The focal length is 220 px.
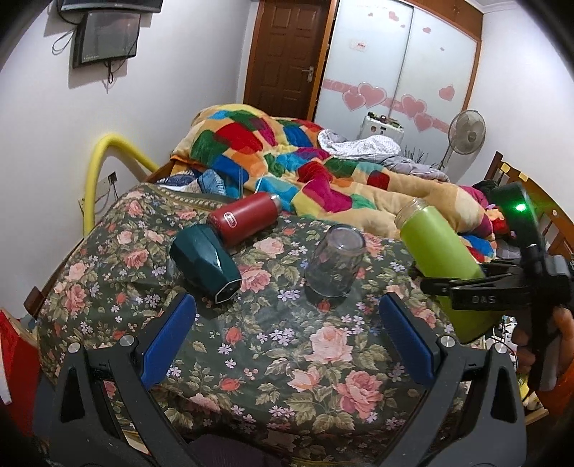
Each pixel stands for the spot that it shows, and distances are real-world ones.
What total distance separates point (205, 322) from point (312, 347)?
0.134 meters

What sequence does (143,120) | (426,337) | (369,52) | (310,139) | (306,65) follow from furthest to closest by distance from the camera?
(306,65), (369,52), (143,120), (310,139), (426,337)

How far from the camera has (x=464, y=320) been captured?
0.156m

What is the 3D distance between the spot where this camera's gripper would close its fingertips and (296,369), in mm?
149

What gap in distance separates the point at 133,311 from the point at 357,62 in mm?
2256

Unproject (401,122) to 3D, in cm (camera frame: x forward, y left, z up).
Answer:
(174.7, -110.0, 105.5)

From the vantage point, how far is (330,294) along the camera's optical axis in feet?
0.963

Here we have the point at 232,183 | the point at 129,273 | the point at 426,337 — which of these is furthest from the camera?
the point at 232,183

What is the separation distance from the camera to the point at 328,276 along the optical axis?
0.276m

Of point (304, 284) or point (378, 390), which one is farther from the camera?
point (304, 284)

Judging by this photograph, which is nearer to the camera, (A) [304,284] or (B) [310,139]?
(A) [304,284]

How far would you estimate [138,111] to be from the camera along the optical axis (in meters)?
0.995

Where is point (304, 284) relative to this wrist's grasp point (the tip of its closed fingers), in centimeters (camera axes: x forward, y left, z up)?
(17.5, -2.4, -4.0)

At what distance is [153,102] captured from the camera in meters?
1.093

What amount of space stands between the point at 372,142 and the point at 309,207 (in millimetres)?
654

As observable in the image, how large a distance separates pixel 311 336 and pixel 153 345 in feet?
0.719

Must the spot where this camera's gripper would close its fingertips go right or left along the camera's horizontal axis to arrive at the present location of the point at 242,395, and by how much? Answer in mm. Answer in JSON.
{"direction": "left", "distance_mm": 48}

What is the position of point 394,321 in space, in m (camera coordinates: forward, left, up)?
(0.089, -0.050, -0.042)

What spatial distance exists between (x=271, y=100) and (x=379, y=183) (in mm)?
2232

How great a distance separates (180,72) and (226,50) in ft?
2.754

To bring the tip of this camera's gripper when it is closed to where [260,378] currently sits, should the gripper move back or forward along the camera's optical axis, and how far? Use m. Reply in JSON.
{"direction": "forward", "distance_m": 0.073}

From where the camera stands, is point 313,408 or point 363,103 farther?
point 363,103

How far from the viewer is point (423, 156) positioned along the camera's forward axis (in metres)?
1.861

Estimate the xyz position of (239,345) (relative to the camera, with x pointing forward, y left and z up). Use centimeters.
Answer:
(23.0, 5.6, -13.3)

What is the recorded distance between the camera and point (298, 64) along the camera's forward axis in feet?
6.686

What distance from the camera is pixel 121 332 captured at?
0.238 m

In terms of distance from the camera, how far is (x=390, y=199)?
0.681 metres
